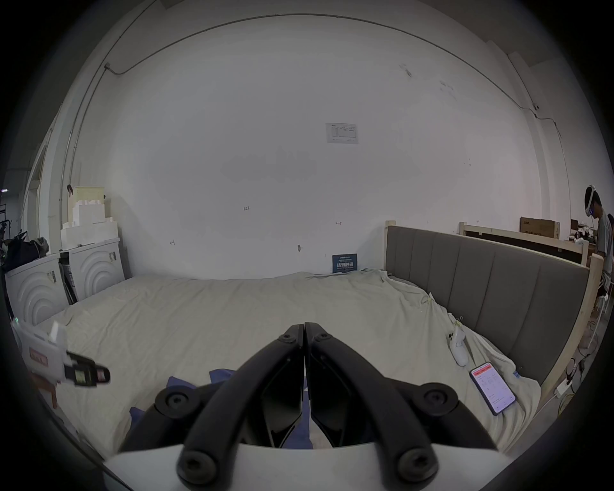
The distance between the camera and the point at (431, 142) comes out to 112 cm.
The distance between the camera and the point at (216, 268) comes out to 119 cm.
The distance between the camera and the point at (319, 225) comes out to 119 cm.
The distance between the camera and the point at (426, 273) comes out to 69 cm.
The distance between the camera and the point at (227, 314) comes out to 67 cm.
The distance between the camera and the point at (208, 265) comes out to 119 cm.
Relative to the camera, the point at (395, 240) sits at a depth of 100 cm.
